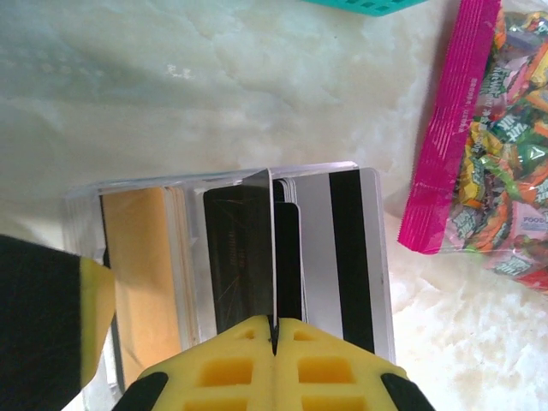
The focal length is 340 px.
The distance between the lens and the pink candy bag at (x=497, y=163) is 22.0 cm.
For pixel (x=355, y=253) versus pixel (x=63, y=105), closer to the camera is pixel (x=355, y=253).
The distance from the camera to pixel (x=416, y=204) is 21.7 cm.
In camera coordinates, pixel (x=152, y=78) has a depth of 16.8 cm.
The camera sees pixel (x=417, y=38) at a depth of 23.5 cm.
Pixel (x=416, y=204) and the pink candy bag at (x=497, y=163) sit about 6.1 cm from each other.
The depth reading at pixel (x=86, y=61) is 15.7 cm.
